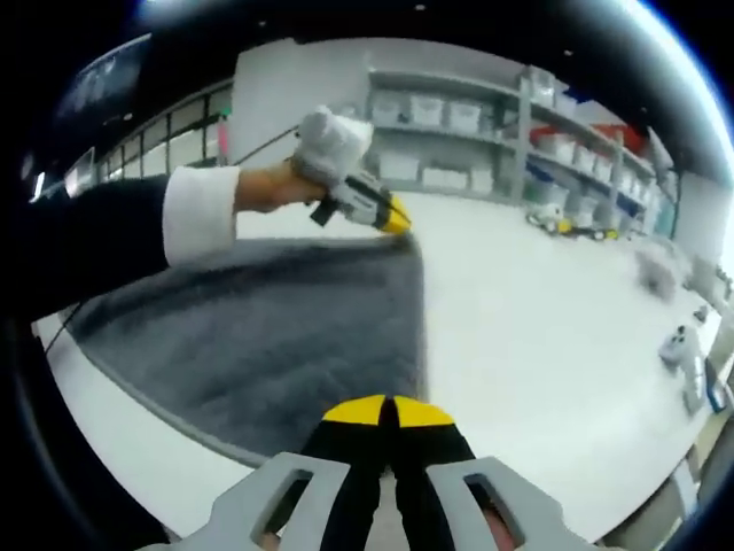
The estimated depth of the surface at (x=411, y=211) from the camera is 63 centimeters.
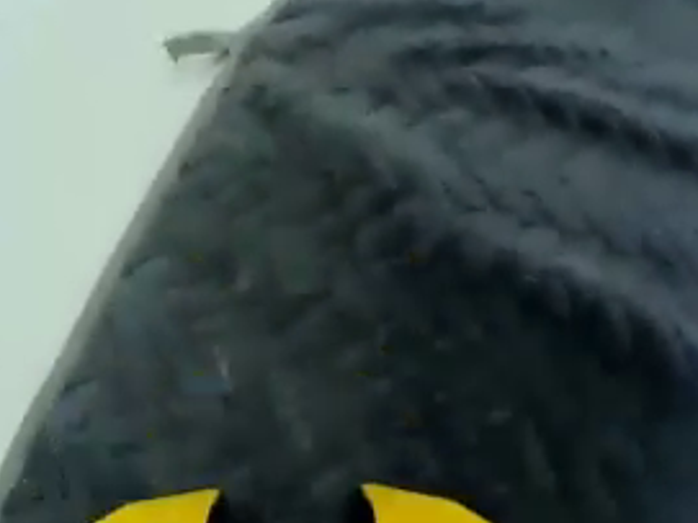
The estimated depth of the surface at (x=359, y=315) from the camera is 17 centimeters.
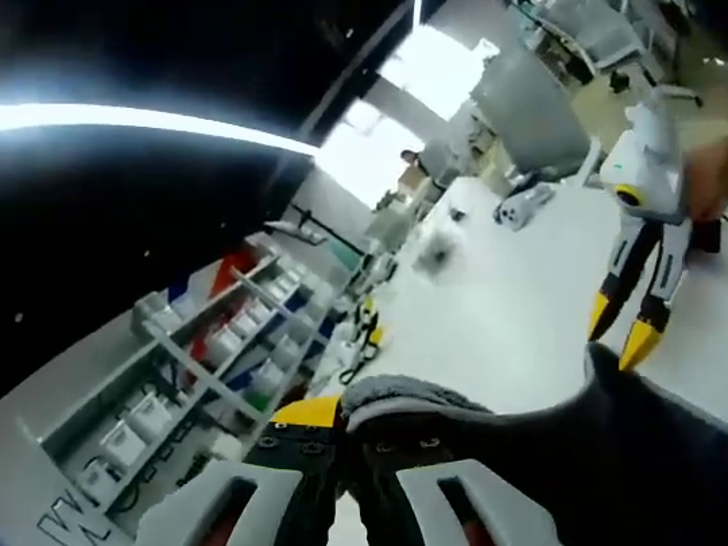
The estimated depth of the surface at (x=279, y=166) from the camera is 447 centimeters.
